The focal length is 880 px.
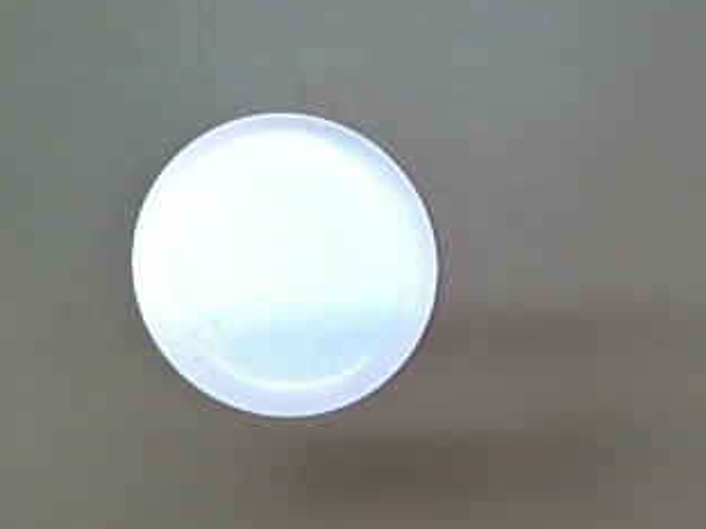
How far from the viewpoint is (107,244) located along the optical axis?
0.561m

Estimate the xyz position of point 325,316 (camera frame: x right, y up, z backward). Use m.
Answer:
(-0.017, -0.034, -0.554)

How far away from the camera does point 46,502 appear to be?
22.97 inches

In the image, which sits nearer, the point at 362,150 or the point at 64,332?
the point at 362,150

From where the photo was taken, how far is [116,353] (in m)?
0.569

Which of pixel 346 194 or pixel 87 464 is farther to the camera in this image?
pixel 87 464

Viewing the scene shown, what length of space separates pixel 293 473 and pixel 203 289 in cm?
13.4

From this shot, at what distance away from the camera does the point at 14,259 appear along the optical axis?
565 mm

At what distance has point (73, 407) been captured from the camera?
1.885ft

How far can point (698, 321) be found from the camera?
545mm

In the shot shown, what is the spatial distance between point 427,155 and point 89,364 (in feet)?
0.830

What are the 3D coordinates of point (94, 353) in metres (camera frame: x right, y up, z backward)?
(-0.165, -0.058, -0.570)

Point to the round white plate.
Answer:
[287, 264]

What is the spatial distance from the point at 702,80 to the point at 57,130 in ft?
1.287

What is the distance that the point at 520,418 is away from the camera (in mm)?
558

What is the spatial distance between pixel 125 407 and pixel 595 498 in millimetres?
313

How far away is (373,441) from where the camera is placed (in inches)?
22.27
